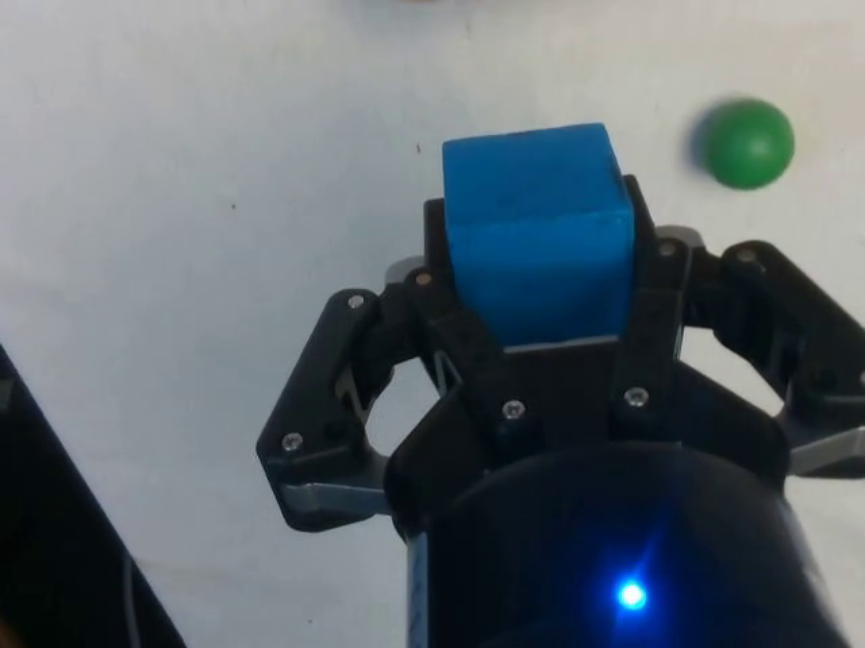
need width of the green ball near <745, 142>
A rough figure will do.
5 centimeters

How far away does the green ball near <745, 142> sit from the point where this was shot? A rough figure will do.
40 centimeters

